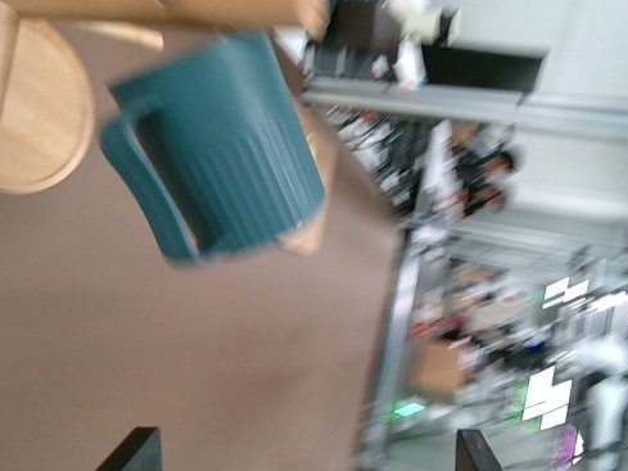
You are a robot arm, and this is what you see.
I want to know how far the cup located at (229, 154) is from the surface at (552, 112).
a. 27 inches
b. 41 inches
c. 18 inches
a.
Estimate how far from the lens the cup located at (229, 154) is.
a. 8 inches
b. 4 inches
a.
What's the camera's distance to the surface at (552, 112)?
a. 55 inches
b. 30 inches
b.
quick q: the surface at (601, 356) under 30 inches from the cam?
a. Yes
b. No
b.
Need to know the nearer one: the surface at (220, 107) or the surface at (263, 466).
a. the surface at (263, 466)
b. the surface at (220, 107)
b.
From the camera, how far is the surface at (207, 254)?
a. 9 inches
b. 6 inches
a.
For this image, determine the depth of the surface at (168, 202).
a. 9 inches
b. 5 inches
a.
